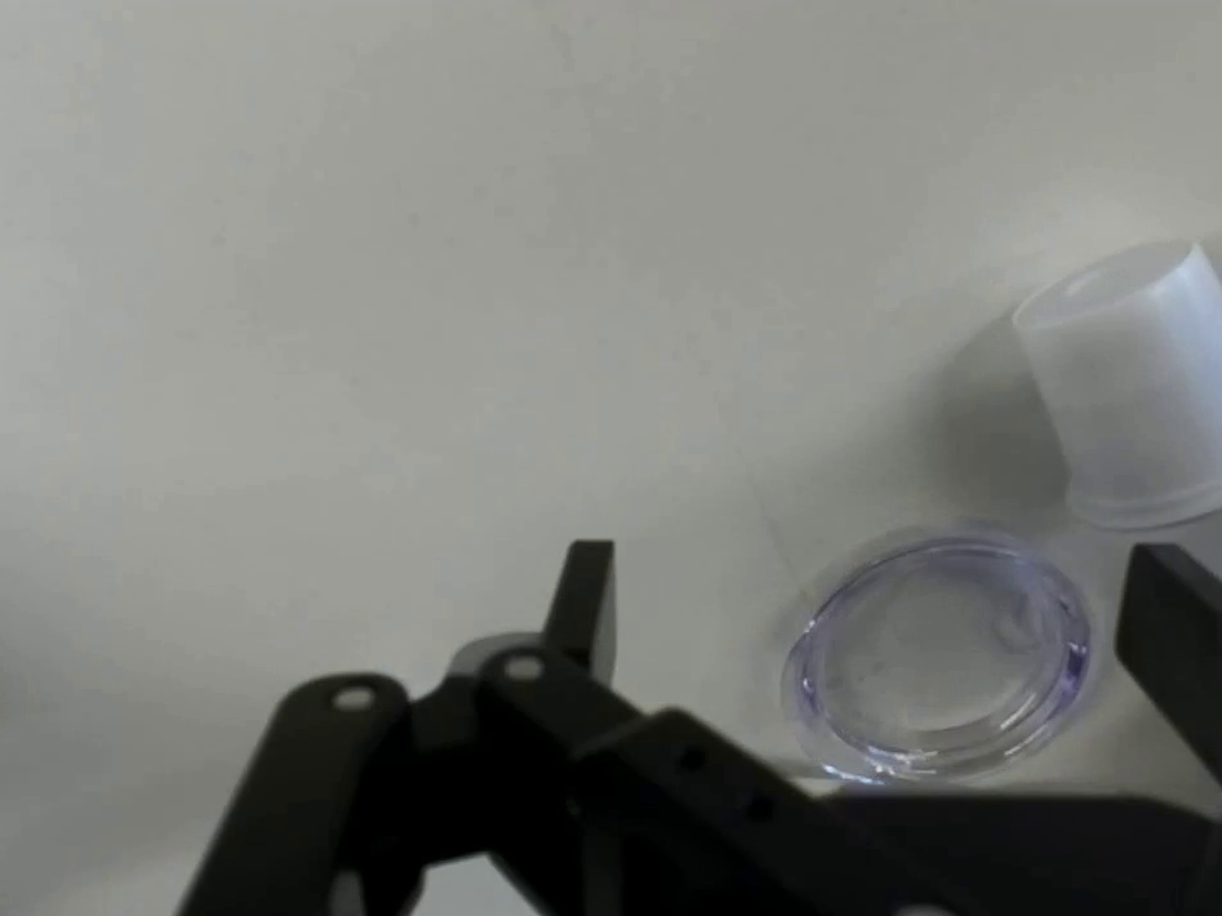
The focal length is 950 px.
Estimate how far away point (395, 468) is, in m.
0.231
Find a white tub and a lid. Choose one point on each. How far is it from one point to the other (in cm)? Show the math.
White tub: pixel (1159, 387), depth ≈ 18.2 cm
Lid: pixel (941, 654), depth ≈ 25.8 cm
Gap in the image plane ≈ 7.0 cm
Depth gap = 25.8 - 18.2 = 7.6 cm
Distance = √(gap in the image plane² + depth gap²) = √(7.0² + 7.6²) = 10.3 cm
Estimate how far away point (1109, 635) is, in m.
0.258
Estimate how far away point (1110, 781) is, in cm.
28.3
